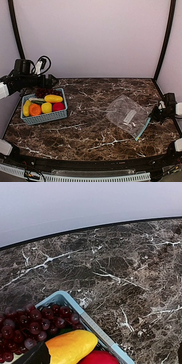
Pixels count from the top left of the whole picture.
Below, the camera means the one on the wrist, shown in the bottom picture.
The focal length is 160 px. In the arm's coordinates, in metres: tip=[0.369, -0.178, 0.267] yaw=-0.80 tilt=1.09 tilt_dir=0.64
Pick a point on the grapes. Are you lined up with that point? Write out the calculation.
Grapes: pixel (20, 328)
Spot straight below the gripper: (90, 362)
Error right in the picture ≈ -0.117 m
Error up in the picture ≈ 0.038 m
Picture right, in the arm's axes = (cos(yaw), sin(yaw)) = (cos(-0.80), sin(-0.80)) = (0.697, -0.717)
Picture up, in the arm's axes = (-sin(yaw), cos(yaw)) = (0.717, 0.697)
Move = error right × picture right + error up × picture up = -0.117 × (0.697, -0.717) + 0.038 × (0.717, 0.697) = (-0.054, 0.110) m
Goal = tip + move = (0.369, -0.178) + (-0.054, 0.110) = (0.315, -0.068) m
Distance to move = √((-0.054)² + 0.110²) = 0.123 m
Lined up (within 0.02 m)? 0.123 ≥ 0.02, so no
